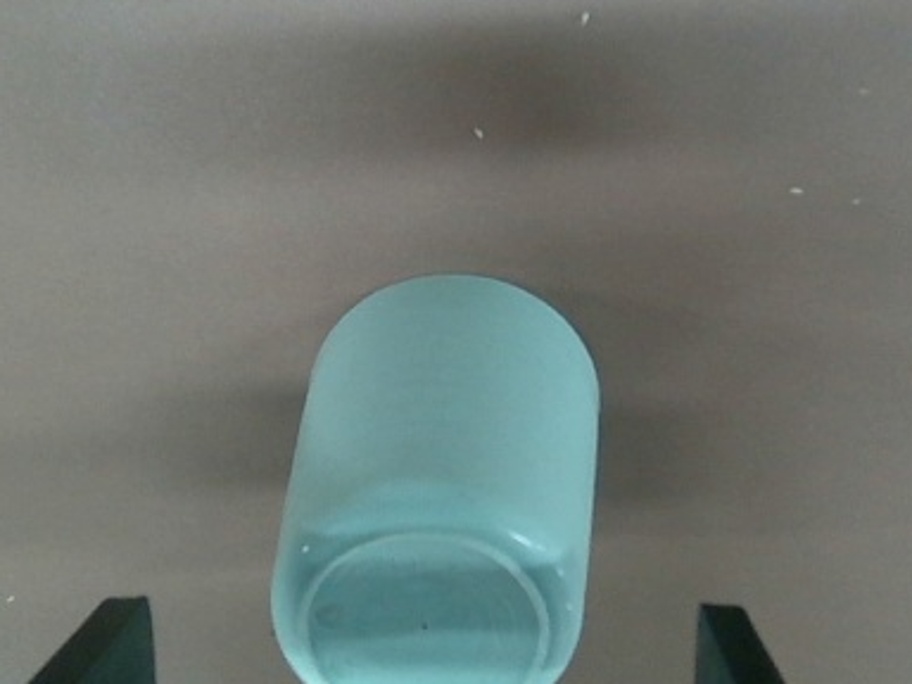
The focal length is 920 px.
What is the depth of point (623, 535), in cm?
25.3
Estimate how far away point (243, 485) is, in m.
0.249
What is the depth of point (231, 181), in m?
0.218
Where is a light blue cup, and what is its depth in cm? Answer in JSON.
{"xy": [433, 542], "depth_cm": 15.5}
